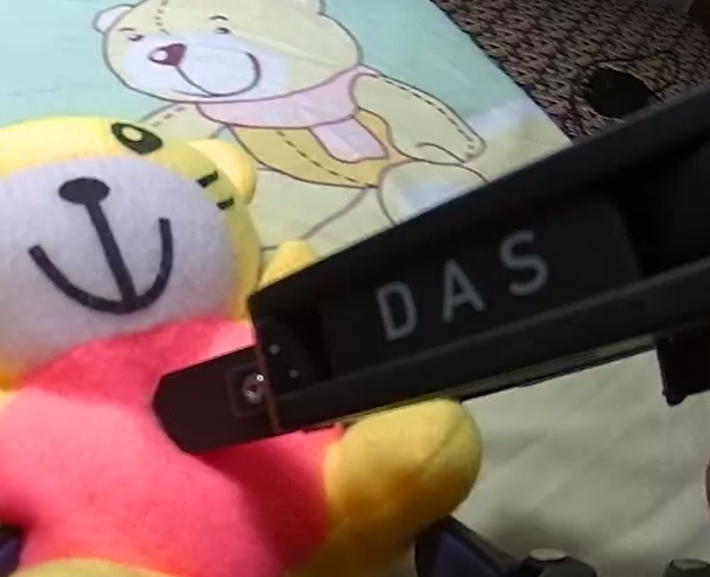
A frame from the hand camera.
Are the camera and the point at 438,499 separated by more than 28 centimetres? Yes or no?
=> no
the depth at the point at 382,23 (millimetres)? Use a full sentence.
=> The point at 382,23 is at a depth of 399 millimetres.
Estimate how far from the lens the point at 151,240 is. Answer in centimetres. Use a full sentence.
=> The point at 151,240 sits 14.3 centimetres from the camera.
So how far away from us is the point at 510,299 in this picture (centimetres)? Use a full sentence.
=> The estimated depth of the point at 510,299 from the camera is 6.4 centimetres.
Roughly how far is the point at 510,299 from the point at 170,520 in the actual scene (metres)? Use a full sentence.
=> The vector from the point at 510,299 to the point at 170,520 has a length of 0.083 metres.
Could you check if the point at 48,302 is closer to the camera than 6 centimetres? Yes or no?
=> no
